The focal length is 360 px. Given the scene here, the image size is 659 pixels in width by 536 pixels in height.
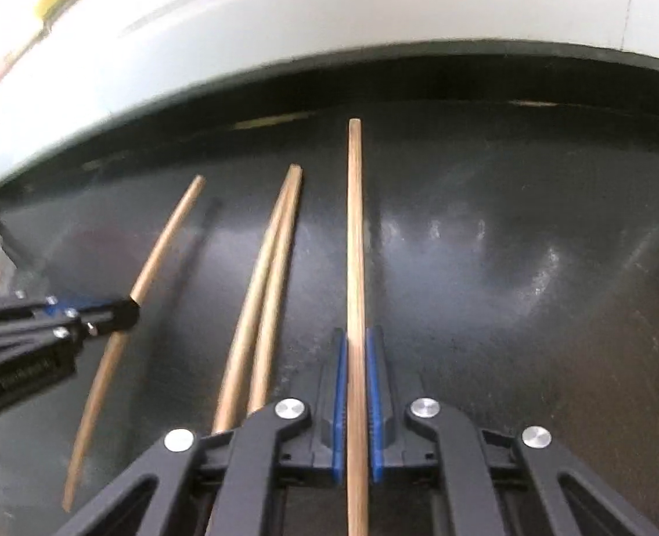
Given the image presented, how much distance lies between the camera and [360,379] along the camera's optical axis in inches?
4.51

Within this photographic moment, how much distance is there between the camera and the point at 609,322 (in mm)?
125

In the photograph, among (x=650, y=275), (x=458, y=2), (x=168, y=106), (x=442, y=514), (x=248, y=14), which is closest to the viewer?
(x=442, y=514)

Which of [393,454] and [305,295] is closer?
[393,454]

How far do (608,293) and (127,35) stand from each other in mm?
358

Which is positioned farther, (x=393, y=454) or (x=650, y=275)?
(x=650, y=275)

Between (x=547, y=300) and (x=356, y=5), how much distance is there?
0.197 meters

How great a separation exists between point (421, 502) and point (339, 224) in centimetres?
14.5

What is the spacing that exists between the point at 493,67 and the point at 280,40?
0.140 metres

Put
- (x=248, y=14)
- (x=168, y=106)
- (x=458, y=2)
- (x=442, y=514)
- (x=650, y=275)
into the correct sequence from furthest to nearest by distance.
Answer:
(x=168, y=106), (x=248, y=14), (x=458, y=2), (x=650, y=275), (x=442, y=514)

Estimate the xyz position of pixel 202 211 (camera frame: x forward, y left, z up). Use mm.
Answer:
(233, 88, 38)

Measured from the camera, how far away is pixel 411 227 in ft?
0.588

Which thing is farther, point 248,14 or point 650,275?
point 248,14

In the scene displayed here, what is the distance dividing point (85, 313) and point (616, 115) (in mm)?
347

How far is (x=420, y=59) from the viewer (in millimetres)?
183

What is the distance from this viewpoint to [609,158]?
6.24 inches

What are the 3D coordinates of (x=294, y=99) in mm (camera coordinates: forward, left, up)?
(229, 27, 117)

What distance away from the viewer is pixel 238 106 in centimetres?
24.3

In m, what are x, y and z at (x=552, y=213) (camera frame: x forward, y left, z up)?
(0.158, -0.116, 0.028)

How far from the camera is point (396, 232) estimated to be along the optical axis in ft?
0.593

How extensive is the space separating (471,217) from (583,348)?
0.287ft

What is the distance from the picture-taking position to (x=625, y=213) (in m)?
0.142

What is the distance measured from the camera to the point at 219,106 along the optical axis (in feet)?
0.807
